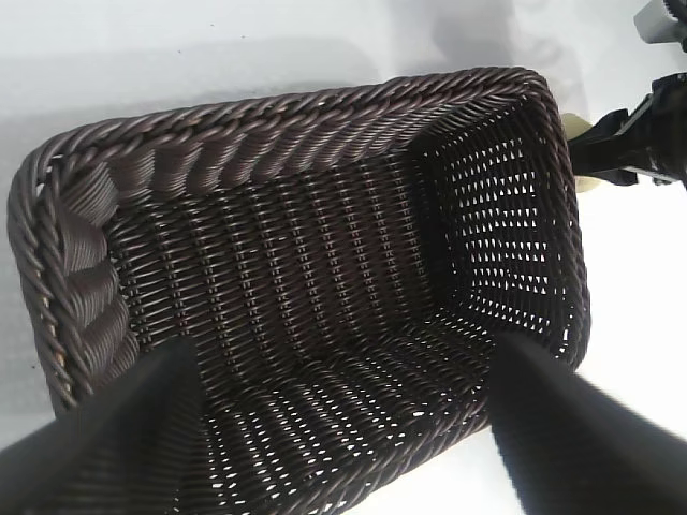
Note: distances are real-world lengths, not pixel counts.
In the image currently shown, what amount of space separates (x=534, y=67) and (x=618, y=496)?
1.518 feet

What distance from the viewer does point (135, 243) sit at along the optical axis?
306 millimetres

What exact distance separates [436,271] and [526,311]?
0.235ft

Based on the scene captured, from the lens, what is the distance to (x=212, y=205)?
32.6 centimetres

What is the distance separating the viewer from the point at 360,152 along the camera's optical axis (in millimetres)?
354

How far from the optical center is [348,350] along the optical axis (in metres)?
0.36

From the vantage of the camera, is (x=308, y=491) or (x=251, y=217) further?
(x=251, y=217)

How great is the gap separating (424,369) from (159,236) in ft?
0.57

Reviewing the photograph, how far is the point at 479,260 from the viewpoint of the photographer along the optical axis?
38.0cm

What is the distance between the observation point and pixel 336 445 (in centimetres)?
27.9

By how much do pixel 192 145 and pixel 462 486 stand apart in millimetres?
352

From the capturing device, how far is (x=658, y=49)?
1.835ft

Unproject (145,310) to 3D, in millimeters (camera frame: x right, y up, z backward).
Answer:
(-114, -37, -309)

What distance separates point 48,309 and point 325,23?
268 millimetres

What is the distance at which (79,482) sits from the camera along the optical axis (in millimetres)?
81

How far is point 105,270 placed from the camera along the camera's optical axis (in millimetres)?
281

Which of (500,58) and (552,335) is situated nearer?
(552,335)

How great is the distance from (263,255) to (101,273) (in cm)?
9.8

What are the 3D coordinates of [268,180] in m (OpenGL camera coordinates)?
(-0.050, 0.039, -0.341)

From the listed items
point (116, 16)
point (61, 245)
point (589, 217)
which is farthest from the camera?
point (589, 217)

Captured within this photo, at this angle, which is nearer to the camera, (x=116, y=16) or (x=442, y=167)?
(x=116, y=16)

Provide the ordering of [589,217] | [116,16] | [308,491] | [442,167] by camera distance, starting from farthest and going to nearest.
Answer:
[589,217] > [442,167] > [116,16] > [308,491]

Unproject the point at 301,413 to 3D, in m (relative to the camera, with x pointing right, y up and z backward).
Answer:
(-0.027, -0.094, -0.307)
